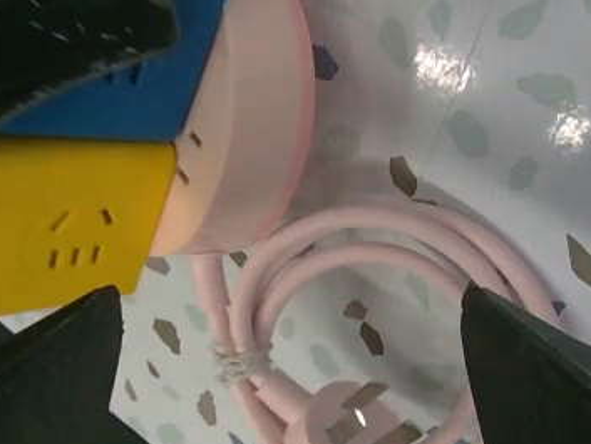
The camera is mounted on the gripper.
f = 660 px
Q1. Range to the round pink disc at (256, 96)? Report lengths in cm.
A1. Close to 17.3 cm.

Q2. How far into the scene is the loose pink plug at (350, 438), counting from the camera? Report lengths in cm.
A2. I'd estimate 20.1 cm.

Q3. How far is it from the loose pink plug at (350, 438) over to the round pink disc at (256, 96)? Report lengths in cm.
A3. That's roughly 10.6 cm.

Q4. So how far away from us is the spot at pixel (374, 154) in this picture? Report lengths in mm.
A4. Depth: 219 mm.

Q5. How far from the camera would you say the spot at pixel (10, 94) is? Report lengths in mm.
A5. Roughly 139 mm from the viewpoint.

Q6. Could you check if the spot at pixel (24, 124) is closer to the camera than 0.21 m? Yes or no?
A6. yes

